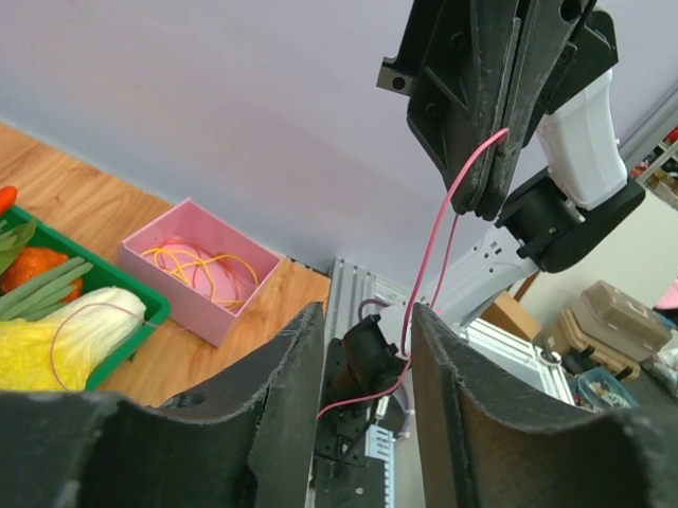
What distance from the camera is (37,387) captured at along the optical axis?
38.2 cm

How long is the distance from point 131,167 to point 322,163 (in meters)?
0.336

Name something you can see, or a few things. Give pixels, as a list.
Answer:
- thin pink strand [435, 228]

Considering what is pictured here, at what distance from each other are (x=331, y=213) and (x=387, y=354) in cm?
35.7

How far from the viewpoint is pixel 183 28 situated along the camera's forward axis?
2.259ft

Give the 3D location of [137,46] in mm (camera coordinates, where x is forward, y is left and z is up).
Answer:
(709, 302, 313)

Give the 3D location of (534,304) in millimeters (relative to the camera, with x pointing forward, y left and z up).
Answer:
(2427, -1068, -275)

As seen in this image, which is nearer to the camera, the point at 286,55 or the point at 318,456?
the point at 318,456

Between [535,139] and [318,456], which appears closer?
[318,456]

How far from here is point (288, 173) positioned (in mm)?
809

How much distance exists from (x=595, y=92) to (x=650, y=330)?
7.237ft

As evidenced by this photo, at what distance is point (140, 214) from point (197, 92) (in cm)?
21.2

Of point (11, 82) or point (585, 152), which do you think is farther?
point (11, 82)

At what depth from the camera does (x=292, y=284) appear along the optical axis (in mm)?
792

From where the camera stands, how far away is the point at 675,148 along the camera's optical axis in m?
4.350

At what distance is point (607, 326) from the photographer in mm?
2068

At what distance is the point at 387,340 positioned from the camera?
1.897 feet

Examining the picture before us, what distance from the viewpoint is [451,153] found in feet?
0.567
